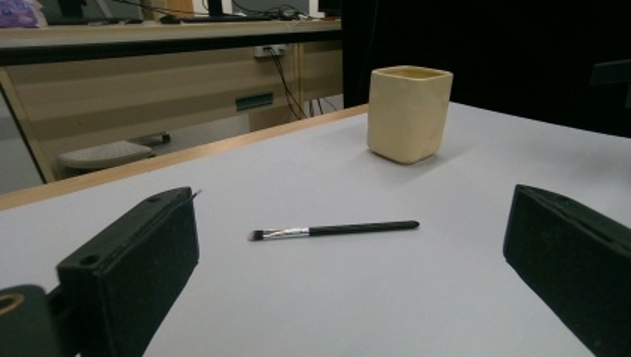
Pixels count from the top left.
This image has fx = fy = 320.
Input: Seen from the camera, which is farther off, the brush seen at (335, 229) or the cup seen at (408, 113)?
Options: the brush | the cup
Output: the cup
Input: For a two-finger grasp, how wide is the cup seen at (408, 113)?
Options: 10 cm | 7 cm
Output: 10 cm
